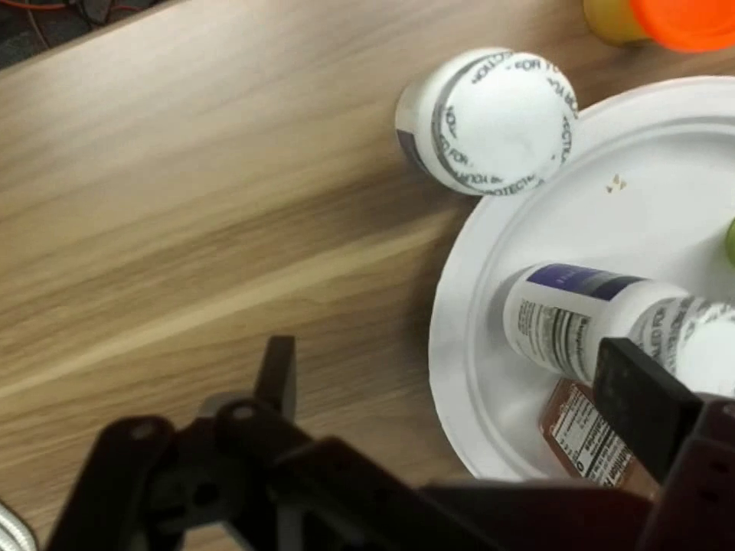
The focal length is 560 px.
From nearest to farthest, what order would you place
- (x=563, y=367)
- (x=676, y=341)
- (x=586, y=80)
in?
(x=676, y=341) < (x=563, y=367) < (x=586, y=80)

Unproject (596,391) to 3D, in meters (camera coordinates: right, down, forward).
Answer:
(0.065, 0.033, 0.164)

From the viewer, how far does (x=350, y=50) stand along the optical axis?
0.755 ft

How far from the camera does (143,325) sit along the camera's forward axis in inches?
10.14

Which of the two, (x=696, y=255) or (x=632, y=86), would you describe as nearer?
(x=632, y=86)

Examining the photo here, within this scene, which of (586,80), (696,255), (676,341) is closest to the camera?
(676,341)

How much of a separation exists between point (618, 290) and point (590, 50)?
10.9 cm

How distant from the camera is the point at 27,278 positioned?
0.812 feet

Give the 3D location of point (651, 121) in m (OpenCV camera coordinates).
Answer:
(0.112, -0.061, 0.228)

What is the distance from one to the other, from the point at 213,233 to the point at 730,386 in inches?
7.82

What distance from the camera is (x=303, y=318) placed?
0.26 m

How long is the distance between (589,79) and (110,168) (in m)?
0.21

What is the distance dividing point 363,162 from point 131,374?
0.15 metres

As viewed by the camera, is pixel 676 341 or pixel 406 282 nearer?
pixel 676 341

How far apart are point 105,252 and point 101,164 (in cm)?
3.9

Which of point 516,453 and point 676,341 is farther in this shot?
point 516,453

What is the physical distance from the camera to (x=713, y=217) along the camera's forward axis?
261mm

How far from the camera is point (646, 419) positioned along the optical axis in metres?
0.14

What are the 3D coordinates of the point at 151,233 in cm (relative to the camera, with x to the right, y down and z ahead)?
(-9.6, -1.9, 24.6)

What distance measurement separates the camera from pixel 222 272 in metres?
0.25

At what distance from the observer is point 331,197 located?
247mm

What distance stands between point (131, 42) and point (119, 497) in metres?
0.20

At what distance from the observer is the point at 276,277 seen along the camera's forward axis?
256mm
